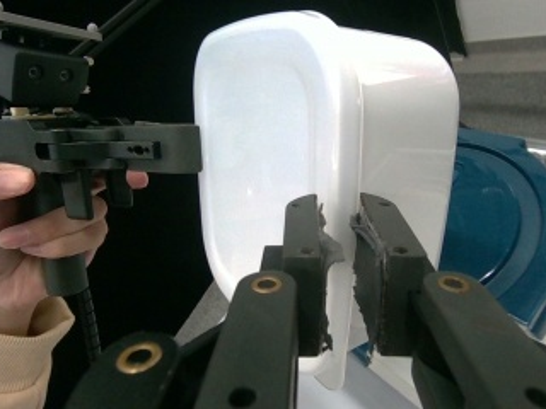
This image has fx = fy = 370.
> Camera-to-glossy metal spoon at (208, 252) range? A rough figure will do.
no glossy metal spoon in this image
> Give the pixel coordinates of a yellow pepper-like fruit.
no yellow pepper-like fruit in this image
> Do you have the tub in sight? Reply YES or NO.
YES
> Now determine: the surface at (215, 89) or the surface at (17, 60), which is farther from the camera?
the surface at (17, 60)
